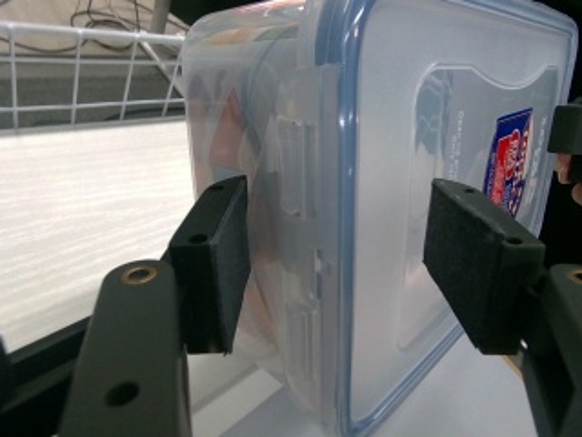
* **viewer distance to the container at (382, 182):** 0.110 m.
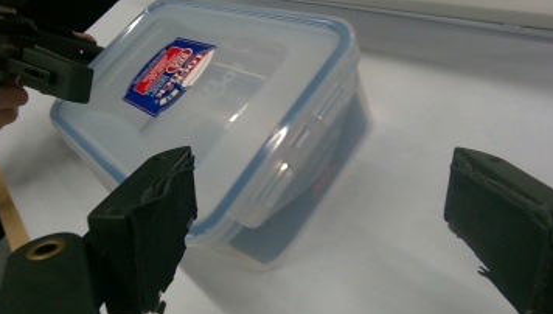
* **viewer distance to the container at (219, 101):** 0.159 m.
